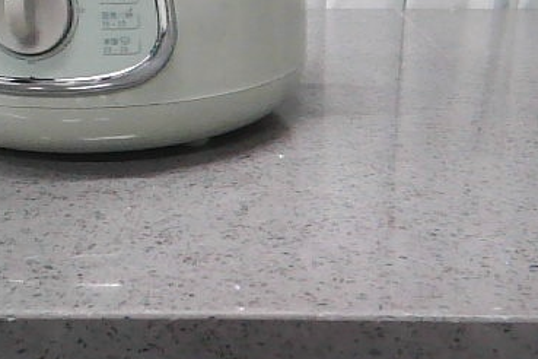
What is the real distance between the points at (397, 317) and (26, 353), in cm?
13.2
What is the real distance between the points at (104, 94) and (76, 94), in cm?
1.3
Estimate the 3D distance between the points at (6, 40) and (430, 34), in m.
0.622
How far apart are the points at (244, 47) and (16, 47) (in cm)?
11.1
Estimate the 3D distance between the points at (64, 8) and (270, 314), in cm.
16.7
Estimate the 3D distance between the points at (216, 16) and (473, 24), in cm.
58.7
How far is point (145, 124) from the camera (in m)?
0.351
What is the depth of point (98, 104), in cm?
34.0
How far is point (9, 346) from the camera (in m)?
0.256
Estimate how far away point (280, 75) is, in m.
0.396
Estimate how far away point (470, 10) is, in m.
0.845
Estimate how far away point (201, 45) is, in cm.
34.9
